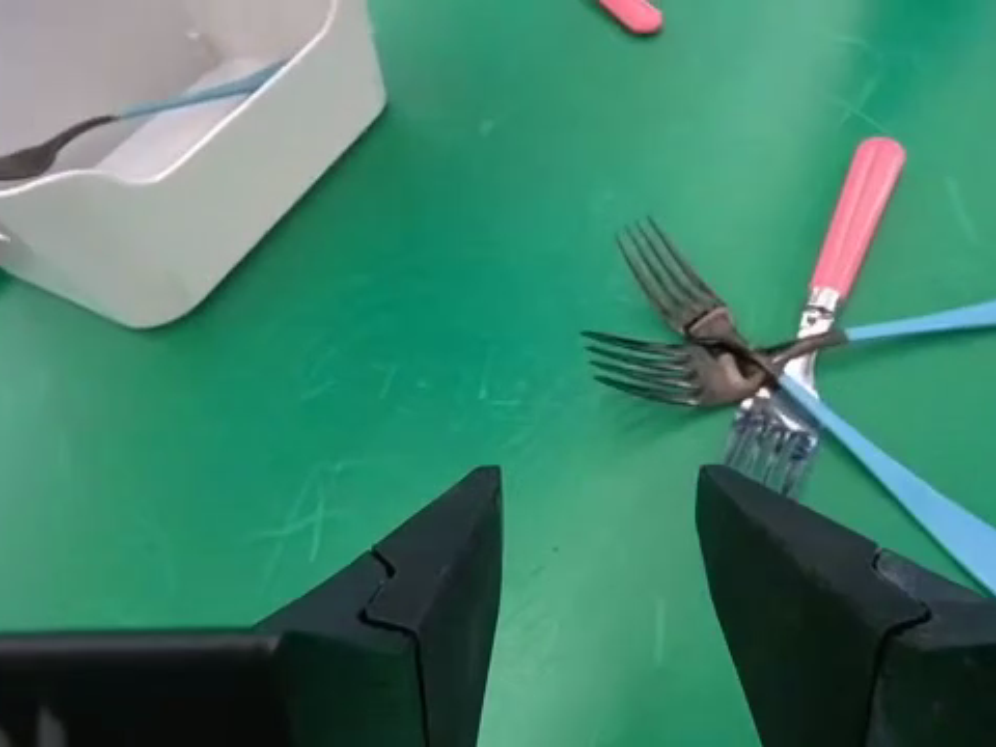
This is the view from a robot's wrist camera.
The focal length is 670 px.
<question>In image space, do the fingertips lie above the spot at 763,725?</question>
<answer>Yes.</answer>
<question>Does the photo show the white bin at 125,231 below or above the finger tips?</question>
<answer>Above.</answer>
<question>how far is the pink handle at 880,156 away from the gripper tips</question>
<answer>About 0.241 m.</answer>
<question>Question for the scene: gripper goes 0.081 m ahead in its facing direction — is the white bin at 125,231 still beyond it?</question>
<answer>Yes.</answer>
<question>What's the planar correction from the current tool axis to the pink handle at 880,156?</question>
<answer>Right: 0.131 m, then up: 0.048 m.</answer>
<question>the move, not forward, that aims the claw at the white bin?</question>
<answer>Left: 0.162 m, then up: 0.023 m.</answer>
